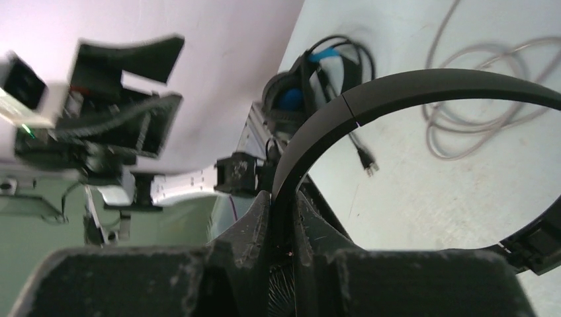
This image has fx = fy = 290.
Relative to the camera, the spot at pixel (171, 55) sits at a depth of 33.6cm.
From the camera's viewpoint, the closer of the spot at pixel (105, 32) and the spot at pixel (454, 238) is the spot at pixel (454, 238).
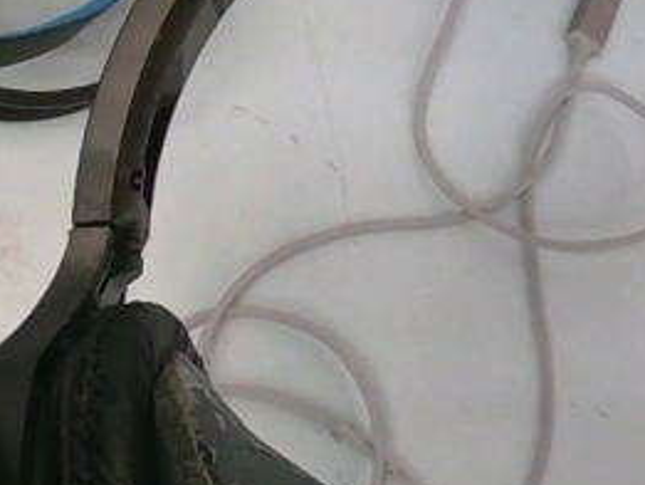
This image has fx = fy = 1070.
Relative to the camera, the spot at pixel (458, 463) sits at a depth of 45.0cm.
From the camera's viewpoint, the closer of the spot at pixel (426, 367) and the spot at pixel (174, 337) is the spot at pixel (174, 337).
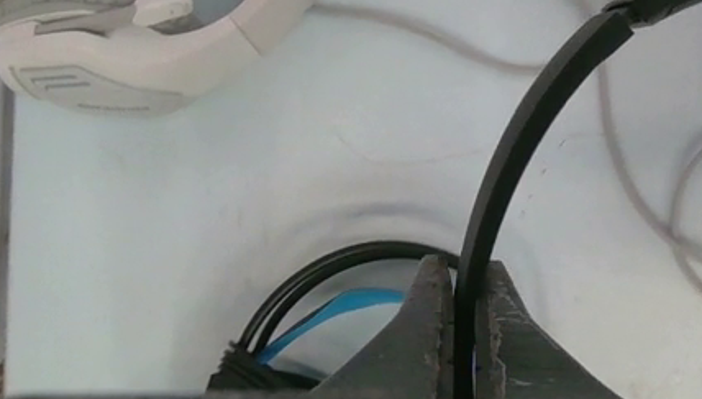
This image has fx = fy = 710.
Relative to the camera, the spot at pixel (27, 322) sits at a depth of 50.0cm.
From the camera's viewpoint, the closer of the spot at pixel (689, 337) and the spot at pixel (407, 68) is the spot at pixel (689, 337).
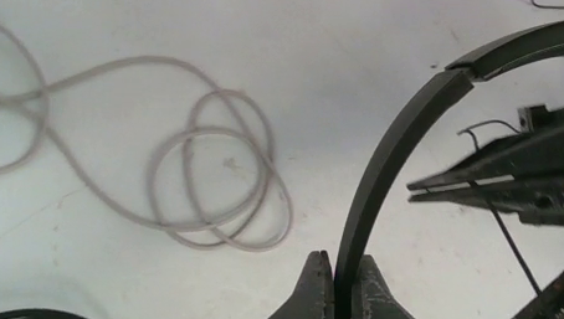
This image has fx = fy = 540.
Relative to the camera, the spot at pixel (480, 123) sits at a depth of 54.2cm.
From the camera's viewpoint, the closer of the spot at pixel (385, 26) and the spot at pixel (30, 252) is the spot at pixel (30, 252).
